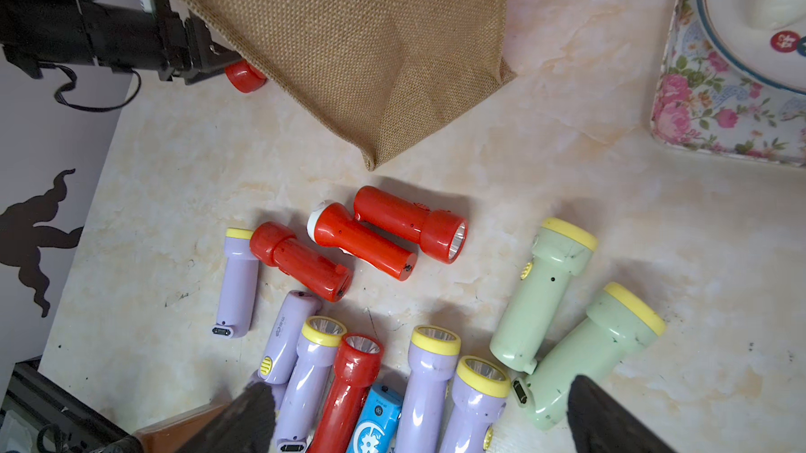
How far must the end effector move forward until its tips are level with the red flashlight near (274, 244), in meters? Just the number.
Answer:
0.234
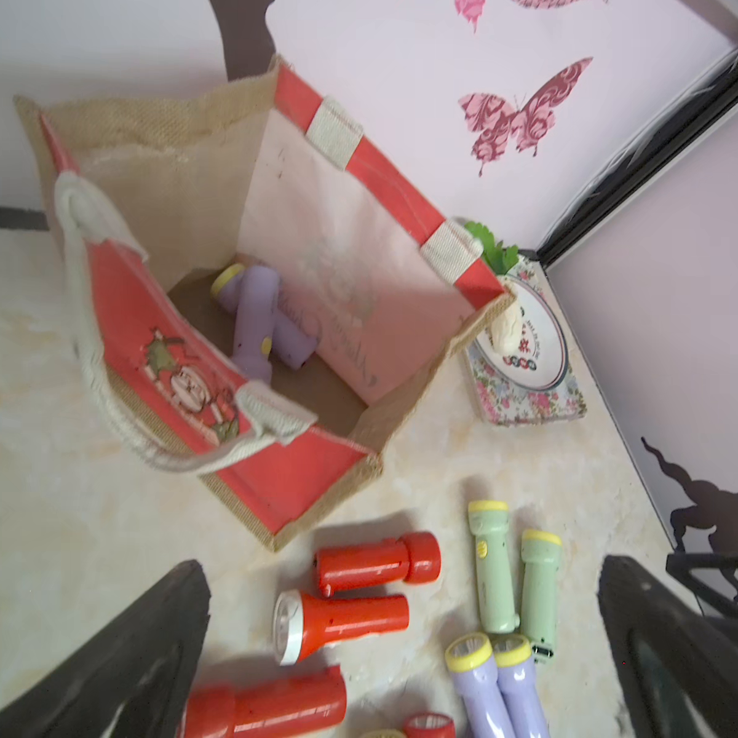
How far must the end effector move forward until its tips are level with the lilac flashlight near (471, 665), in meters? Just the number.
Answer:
0.156
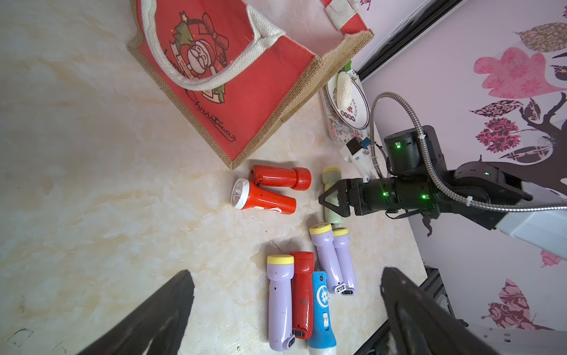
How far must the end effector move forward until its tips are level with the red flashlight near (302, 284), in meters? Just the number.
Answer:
0.156
